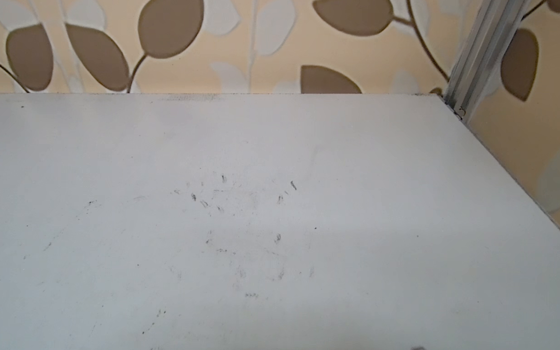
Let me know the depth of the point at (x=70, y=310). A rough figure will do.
The point at (x=70, y=310) sits about 8in away.
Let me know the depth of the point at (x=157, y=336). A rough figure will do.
The point at (x=157, y=336) sits about 7in away.
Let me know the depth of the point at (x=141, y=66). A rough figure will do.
The point at (x=141, y=66) sits about 18in away.
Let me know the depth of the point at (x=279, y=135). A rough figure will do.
The point at (x=279, y=135) sits about 15in away.
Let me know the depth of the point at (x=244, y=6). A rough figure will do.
The point at (x=244, y=6) sits about 17in away.
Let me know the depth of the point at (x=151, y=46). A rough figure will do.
The point at (x=151, y=46) sits about 18in away.
